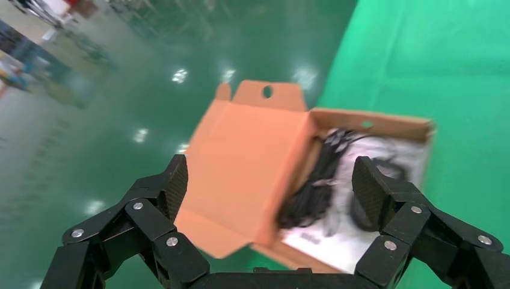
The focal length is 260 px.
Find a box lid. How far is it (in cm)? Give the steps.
Location: (250, 135)
Endpoints: (205, 250), (272, 83)
Size in pixels = √((272 − 205)² + (250 − 83)²) = 180 px
Physical size ≈ 31.4 cm
Distance = focal length × physical size / size in pixels = 260 × 31.4 / 180 = 45.4 cm
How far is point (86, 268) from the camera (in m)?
0.081
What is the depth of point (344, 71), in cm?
50.1
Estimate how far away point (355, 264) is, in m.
0.337
